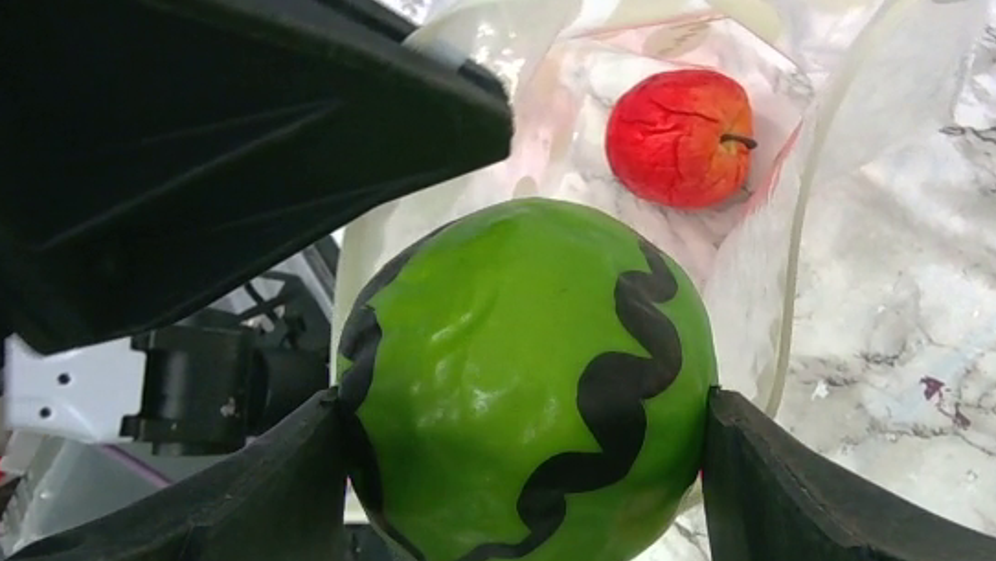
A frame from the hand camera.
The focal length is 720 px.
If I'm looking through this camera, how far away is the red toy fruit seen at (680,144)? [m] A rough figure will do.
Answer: 0.33m, roughly.
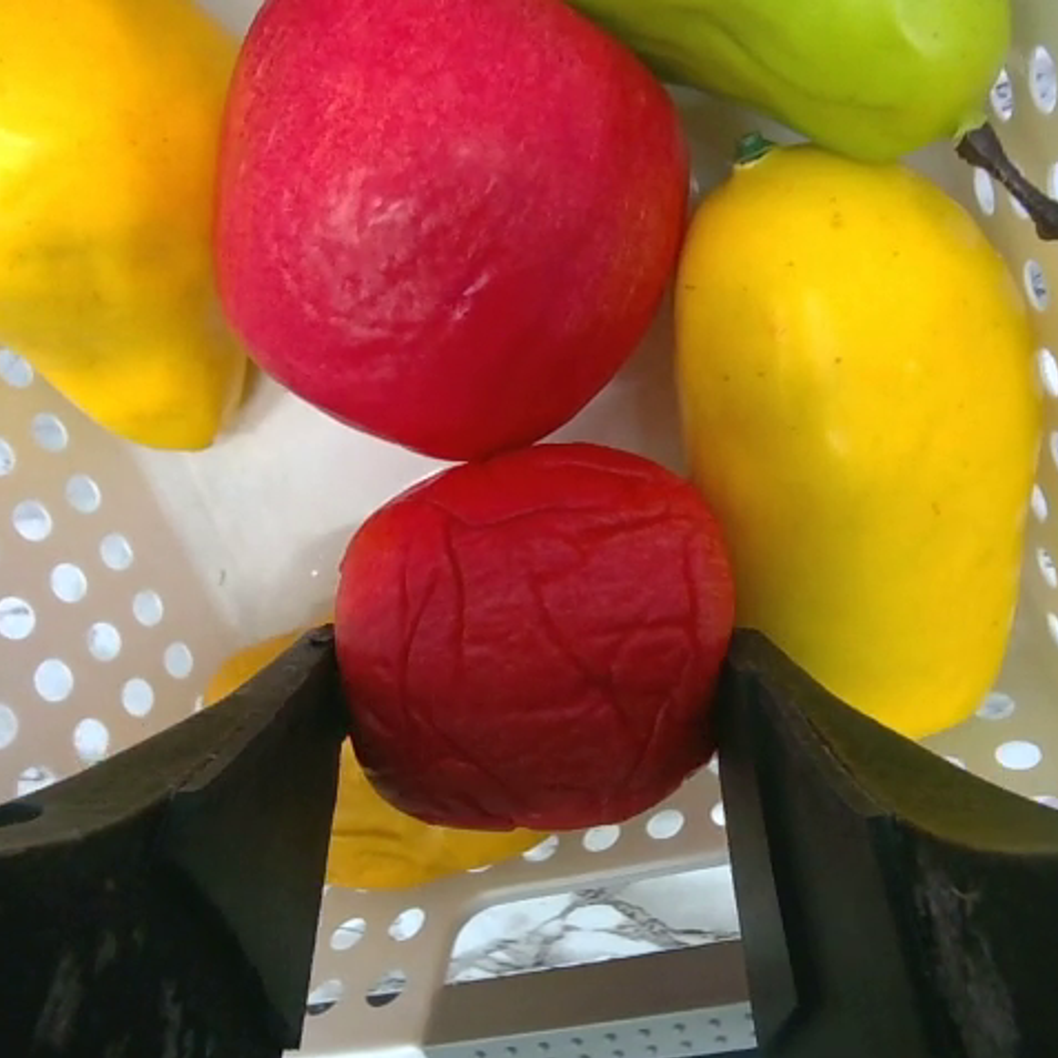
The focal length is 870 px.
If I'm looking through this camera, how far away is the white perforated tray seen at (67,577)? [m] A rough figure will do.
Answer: 0.18m, roughly.
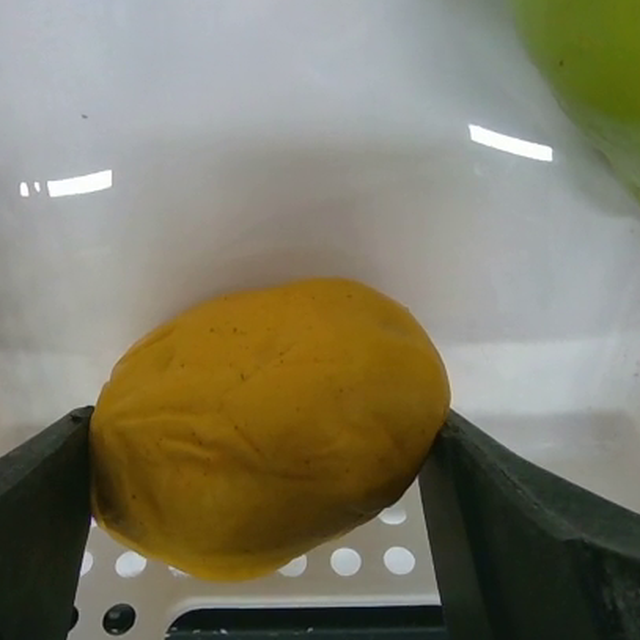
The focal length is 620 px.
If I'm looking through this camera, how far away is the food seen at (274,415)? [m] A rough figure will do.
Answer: 0.11m, roughly.
